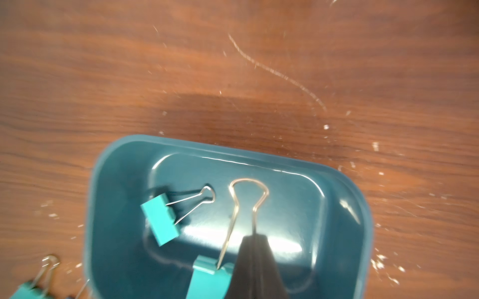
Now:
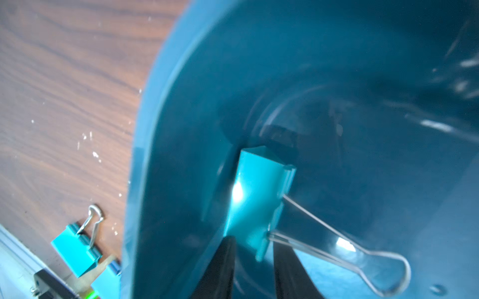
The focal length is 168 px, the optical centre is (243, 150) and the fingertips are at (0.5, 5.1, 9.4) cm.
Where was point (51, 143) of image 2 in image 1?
[9, 219]
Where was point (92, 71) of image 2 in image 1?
[53, 163]
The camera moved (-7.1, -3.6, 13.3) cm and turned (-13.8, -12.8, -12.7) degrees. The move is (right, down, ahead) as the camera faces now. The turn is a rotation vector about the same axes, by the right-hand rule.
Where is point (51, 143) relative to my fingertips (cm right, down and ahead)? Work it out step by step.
Same point in image 1: (9, 219)
Lens distortion: small
With the camera's turn undone = (9, 219) rotated by (13.8, 12.8, 12.7) degrees = (95, 130)
Disparity in x = 95 - 51 = 44 px
Pixels from centre = 95 - 243 = -148 px
Depth = (focal length * move right - pixels from centre * move ahead) / disparity = (168 * (-7.1) - (-148) * 13.3) / 44 = (-1192.8 - (-1968.4)) / 44 = 775.6 / 44 = 17.6 cm
Right of the camera = (x - centre x) * depth / focal length = (51 - 243) * 17.6 / 168 = -20.1 cm
Down from the camera = (y - centre y) * depth / focal length = (143 - 150) * 17.6 / 168 = -0.7 cm
Offset = (right, down, depth) - fingertips = (-20.1, -0.7, 17.6) - (0.5, 5.1, 9.4) = (-20.6, -5.8, 8.2) cm
Between the fingers? no
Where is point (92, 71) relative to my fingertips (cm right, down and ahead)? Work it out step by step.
Same point in image 1: (53, 163)
Lens distortion: small
With the camera's turn undone = (53, 163) rotated by (13.8, 12.8, 12.7) degrees = (123, 92)
Disparity in x = 123 - 92 = 31 px
Pixels from centre = 123 - 243 = -120 px
Depth = (focal length * move right - pixels from centre * move ahead) / disparity = (168 * (-7.1) - (-120) * 13.3) / 31 = (-1192.8 - (-1596)) / 31 = 403.2 / 31 = 13.0 cm
Right of the camera ~ -11.7 cm
Down from the camera ~ -5.7 cm
Offset = (right, down, depth) - fingertips = (-11.7, -5.7, 13.0) - (0.5, 5.1, 9.4) = (-12.2, -10.8, 3.6) cm
Between the fingers? no
